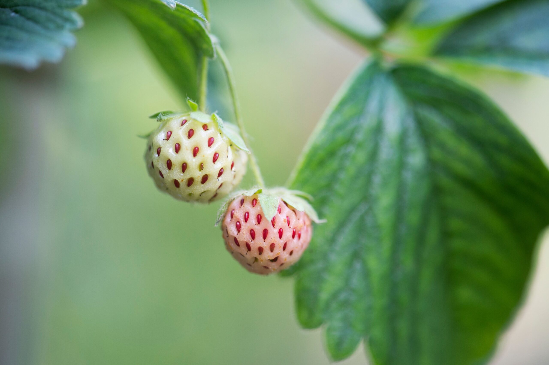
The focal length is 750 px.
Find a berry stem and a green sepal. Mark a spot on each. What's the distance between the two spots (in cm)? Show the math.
Berry stem: pixel (239, 114), depth: about 16.1 cm
Green sepal: pixel (273, 202), depth: about 16.1 cm
Offset across the image: about 2.0 cm
Depth offset = 16.1 - 16.1 = 0.0 cm
Total distance = sqrt(offset across the image^2 + depth offset^2) = sqrt(2.0^2 + 0.0^2) = 2.0 cm
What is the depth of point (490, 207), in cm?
20.6
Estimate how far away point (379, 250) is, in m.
0.198
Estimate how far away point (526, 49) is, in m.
0.202
